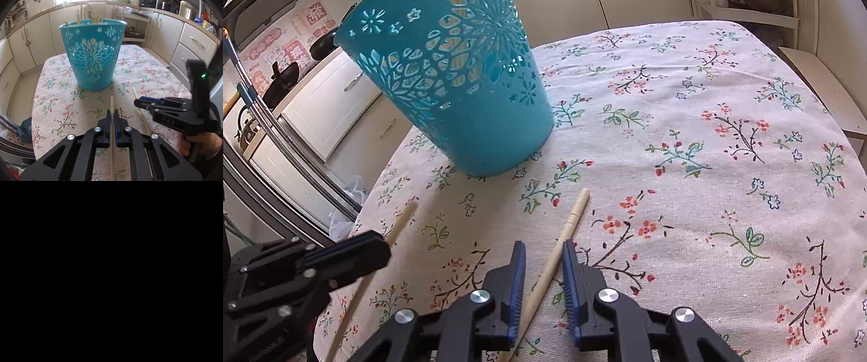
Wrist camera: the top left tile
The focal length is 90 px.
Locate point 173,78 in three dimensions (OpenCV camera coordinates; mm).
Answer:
(248, -49, 273)

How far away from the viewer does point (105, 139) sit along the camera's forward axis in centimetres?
6.7

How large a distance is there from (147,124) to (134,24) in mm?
1194

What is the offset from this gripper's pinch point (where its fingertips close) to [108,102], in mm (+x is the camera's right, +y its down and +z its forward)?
(-5, -8, 68)

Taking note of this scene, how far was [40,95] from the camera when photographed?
184 mm

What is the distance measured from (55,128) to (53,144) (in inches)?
1.42

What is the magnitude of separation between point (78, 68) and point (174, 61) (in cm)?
84.6

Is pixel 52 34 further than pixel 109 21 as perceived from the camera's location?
Yes

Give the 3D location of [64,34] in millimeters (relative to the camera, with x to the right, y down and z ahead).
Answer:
(-73, -90, 100)

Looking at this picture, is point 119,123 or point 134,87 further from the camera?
point 134,87

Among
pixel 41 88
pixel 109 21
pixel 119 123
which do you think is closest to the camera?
pixel 119 123

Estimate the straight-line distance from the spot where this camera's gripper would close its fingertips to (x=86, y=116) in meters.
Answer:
0.07

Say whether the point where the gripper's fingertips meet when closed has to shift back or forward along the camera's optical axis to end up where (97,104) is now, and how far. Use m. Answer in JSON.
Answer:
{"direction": "forward", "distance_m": 0.062}

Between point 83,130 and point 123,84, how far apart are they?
0.16 metres

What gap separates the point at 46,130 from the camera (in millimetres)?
132

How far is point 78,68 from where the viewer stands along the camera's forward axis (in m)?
0.16

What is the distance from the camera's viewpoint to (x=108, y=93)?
215mm

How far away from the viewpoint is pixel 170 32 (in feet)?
1.71

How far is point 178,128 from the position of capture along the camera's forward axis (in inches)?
3.08

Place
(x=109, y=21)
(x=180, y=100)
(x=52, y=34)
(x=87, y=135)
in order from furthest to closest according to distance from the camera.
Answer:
(x=52, y=34) → (x=109, y=21) → (x=180, y=100) → (x=87, y=135)

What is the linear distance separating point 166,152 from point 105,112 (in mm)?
150

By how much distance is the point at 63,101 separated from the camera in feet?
0.61

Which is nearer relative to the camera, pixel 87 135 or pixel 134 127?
pixel 87 135

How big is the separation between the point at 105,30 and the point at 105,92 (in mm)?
148

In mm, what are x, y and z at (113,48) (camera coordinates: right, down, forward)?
(4, -74, 136)

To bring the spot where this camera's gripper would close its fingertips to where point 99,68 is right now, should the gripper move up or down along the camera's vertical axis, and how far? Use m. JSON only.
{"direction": "up", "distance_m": 0.077}

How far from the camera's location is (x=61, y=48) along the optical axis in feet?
2.79
